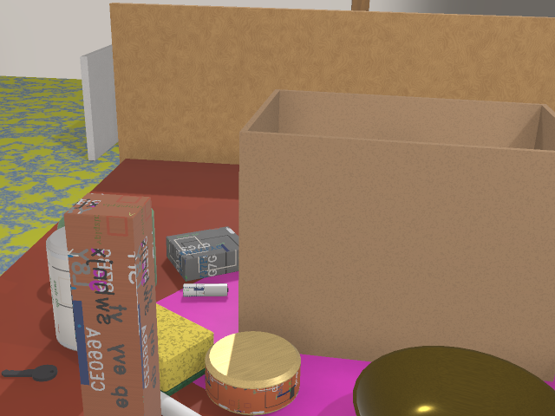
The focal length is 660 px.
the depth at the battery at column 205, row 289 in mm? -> 738 mm.
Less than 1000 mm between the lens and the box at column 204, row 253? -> Yep.
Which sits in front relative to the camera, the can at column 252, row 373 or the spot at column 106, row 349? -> The spot at column 106, row 349.
